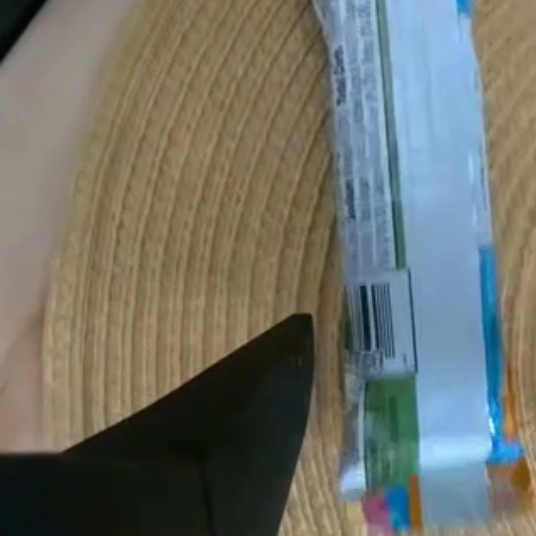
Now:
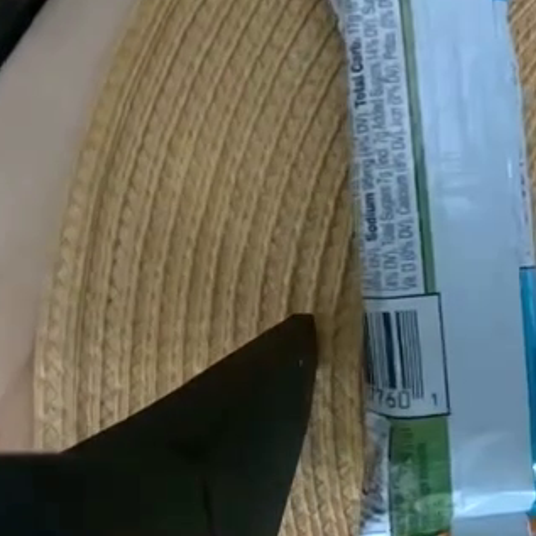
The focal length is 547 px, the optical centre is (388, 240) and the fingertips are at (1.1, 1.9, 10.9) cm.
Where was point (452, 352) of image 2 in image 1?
[420, 320]
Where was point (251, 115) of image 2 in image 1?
[243, 111]
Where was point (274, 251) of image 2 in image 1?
[264, 233]
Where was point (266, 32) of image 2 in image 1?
[257, 37]
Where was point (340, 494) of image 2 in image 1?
[322, 451]
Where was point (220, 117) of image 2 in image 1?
[215, 113]
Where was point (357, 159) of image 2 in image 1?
[338, 150]
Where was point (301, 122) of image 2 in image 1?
[289, 118]
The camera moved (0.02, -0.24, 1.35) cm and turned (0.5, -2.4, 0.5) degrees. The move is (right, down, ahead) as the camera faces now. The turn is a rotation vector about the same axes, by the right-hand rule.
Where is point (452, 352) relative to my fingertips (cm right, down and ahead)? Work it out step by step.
Match in image 1: (420, 320)
Lens distortion: small
With the camera's turn undone = (420, 320) rotated by (-0.5, 2.4, -0.5) degrees = (444, 325)
Disparity in y = 325 − 352 = -27 px
Pixels from centre = 325 − 240 = 85 px
Depth = (focal length × move down − pixels from centre × move ahead) ÷ disparity = (547 × (-0.24) − 85 × 1.35) ÷ (-27) = (-131.28 − 114.75) ÷ (-27) = -246.03 ÷ (-27) = 9.1 cm
Right of the camera = (x − centre x) × depth ÷ focal length = (452 − 388) × 9.1 ÷ 547 = 1.1 cm
Down from the camera = (y − centre y) × depth ÷ focal length = (352 − 240) × 9.1 ÷ 547 = 1.9 cm
Offset = (right, down, depth) − fingertips = (1.1, 1.9, 9.1) − (1.1, 1.9, 10.9) = (0.0, 0.0, -1.8) cm
Between the fingers? yes
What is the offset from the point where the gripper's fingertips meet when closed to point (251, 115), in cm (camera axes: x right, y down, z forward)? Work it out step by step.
Match in image 1: (243, 111)
Lens distortion: small
With the camera's turn undone = (243, 111) rotated by (-0.5, 2.4, -0.5) degrees = (266, 118)
Disparity in x = 266 − 251 = 15 px
Pixels from centre = 266 − 388 = -122 px
Depth = (focal length × move right − pixels from centre × move ahead) ÷ disparity = (547 × 0.02 − (-122) × 1.35) ÷ 15 = (10.94 − (-164.7)) ÷ 15 = 175.64 ÷ 15 = 11.7 cm
Right of the camera = (x − centre x) × depth ÷ focal length = (251 − 388) × 11.7 ÷ 547 = -2.9 cm
Down from the camera = (y − centre y) × depth ÷ focal length = (115 − 240) × 11.7 ÷ 547 = -2.7 cm
Offset = (right, down, depth) − fingertips = (-2.9, -2.7, 11.7) − (1.1, 1.9, 10.9) = (-4.0, -4.6, 0.8) cm
Between the fingers? no
